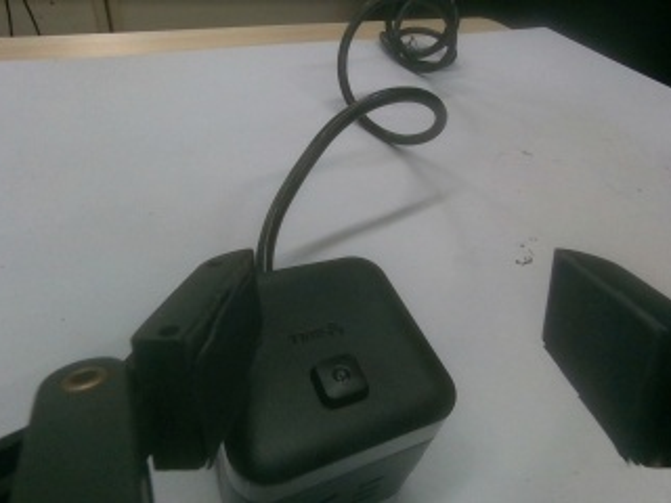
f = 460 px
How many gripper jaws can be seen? Two gripper jaws can be seen.
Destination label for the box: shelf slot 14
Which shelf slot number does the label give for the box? The label gives shelf slot 14 for the box.
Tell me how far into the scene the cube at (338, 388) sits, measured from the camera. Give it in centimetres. 11.1cm
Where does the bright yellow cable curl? The cable is black, not yellow; it curls behind the box.
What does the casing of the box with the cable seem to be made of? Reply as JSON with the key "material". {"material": "plastic"}
